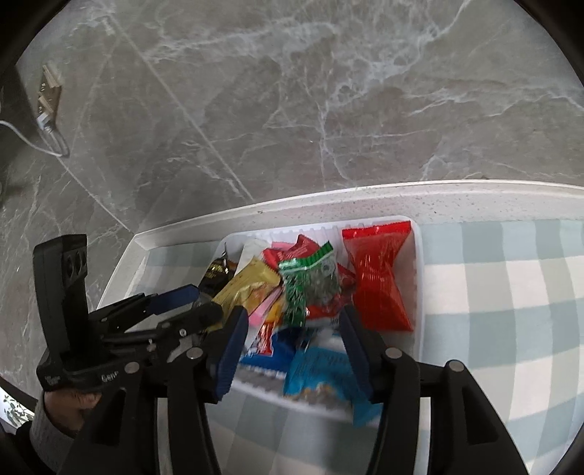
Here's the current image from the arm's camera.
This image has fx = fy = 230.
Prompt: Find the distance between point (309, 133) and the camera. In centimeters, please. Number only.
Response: 18.5

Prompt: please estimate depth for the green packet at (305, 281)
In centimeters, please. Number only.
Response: 19.4

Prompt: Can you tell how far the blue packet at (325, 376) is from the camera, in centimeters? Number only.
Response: 14.0

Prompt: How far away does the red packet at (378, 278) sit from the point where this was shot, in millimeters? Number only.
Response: 168

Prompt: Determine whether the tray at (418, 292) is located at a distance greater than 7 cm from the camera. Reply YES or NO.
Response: YES

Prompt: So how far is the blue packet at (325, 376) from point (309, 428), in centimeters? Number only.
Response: 7.4

